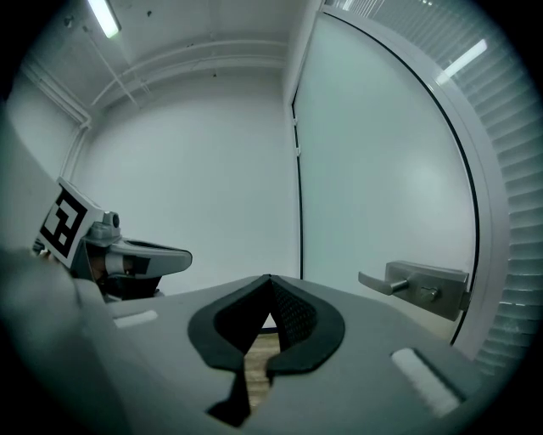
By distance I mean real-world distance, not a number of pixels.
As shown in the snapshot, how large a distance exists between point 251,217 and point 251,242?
20.0 centimetres

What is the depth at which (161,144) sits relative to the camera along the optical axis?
1036 millimetres

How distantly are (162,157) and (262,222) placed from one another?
1.256m

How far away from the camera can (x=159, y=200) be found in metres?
0.986

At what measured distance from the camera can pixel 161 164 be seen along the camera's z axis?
3.347 ft

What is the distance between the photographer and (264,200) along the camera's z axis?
3.443ft

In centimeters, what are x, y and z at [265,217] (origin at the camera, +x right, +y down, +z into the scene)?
(-6.0, 1.3, 103.2)

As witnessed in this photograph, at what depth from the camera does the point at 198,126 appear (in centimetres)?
111.9

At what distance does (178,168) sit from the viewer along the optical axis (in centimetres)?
104.8

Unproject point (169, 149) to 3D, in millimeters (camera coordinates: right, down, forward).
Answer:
(-1088, -690, 1048)

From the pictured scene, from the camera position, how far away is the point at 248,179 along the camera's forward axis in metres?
1.072

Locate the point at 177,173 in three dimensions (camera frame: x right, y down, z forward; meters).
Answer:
(-0.915, -0.403, 1.042)

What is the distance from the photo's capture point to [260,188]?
1062mm

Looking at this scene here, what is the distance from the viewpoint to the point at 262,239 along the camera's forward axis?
3.325ft
